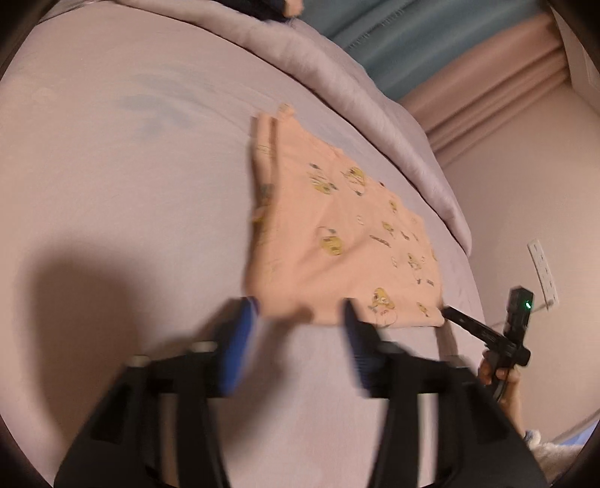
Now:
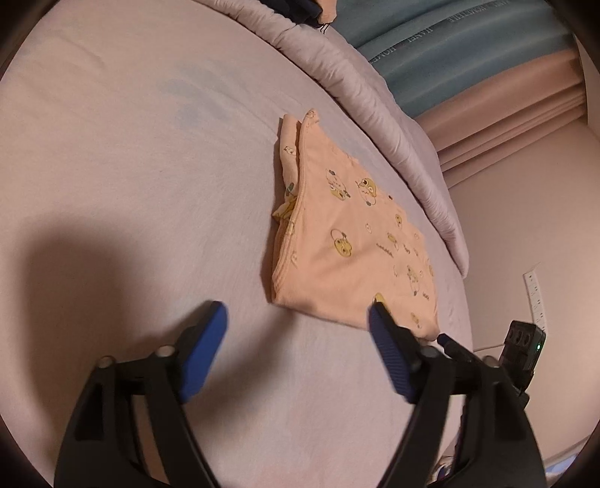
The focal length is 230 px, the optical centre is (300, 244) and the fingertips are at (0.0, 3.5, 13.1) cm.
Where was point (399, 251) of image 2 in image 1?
[396, 240]
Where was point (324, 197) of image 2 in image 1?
[306, 195]
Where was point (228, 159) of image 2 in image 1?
[197, 169]
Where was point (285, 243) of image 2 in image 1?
[265, 251]
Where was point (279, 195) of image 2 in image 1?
[256, 199]
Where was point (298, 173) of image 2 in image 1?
[274, 173]
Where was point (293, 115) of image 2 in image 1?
[266, 112]
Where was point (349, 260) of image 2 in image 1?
[340, 258]
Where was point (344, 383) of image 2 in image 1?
[351, 389]
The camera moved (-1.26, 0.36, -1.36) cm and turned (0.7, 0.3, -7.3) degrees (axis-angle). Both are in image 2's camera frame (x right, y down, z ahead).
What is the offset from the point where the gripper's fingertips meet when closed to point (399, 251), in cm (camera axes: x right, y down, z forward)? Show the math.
Match in image 1: (396, 240)
Lens distortion: small
Corrected for the turn = (396, 240) rotated by (-0.7, -0.3, 7.3) degrees = (394, 255)
Shift in x = 394 - 399 = -5 px, too small to triangulate
Depth ~ 31.1 cm
Right of the camera ~ 14.2 cm
Down from the camera ~ 1.1 cm
Offset = (right, down, depth) - fingertips = (14.2, 1.1, 31.1) - (0.0, 3.5, 13.1) = (14.2, -2.4, 18.0) cm
If I closed now, would that point be between the fingertips? no
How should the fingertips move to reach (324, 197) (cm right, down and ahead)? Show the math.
Match in image 1: (306, 195)
Lens distortion: small
Corrected for the turn = (306, 195) rotated by (-0.7, -0.3, 7.3) degrees = (311, 199)
Shift in x = 311 - 324 = -13 px
Pixels from centre = 311 - 300 = 11 px
Depth = (focal length * move right - pixels from centre * move ahead) / shift = (230 * (-1.26) - 11 * (-1.36)) / (-13) = (-289.8 - (-14.96)) / (-13) = -274.84 / (-13) = 21.1 cm
Right of the camera = (x - centre x) * depth / focal length = (324 - 300) * 21.1 / 230 = 2.2 cm
Down from the camera = (y - centre y) * depth / focal length = (197 - 244) * 21.1 / 230 = -4.3 cm
Offset = (right, down, depth) - fingertips = (2.2, -4.3, 21.1) - (0.0, 3.5, 13.1) = (2.2, -7.8, 8.0) cm
If I closed now, would that point be between the fingertips? no
